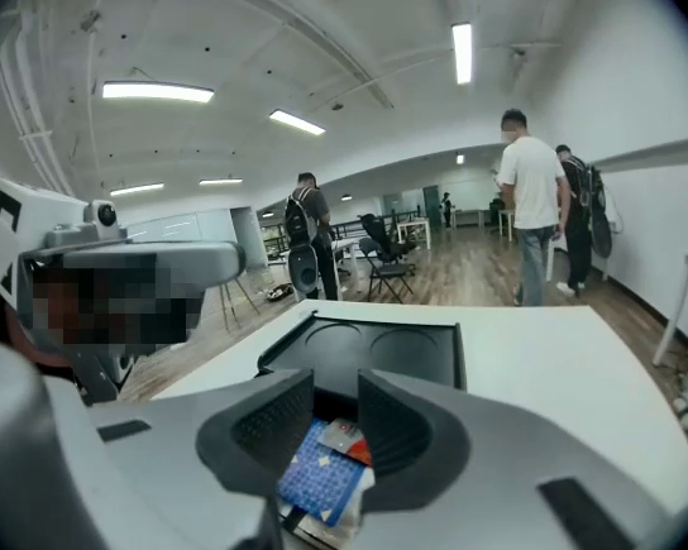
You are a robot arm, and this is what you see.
distance camera to the black box @ <385, 348> (m) = 0.25
d(the black box @ <385, 348>, the point at <199, 359>) (m) = 2.23
closest between the point at <421, 157> and the point at <199, 359> = point at <199, 359>
camera depth of the point at <209, 120> (m) = 2.58
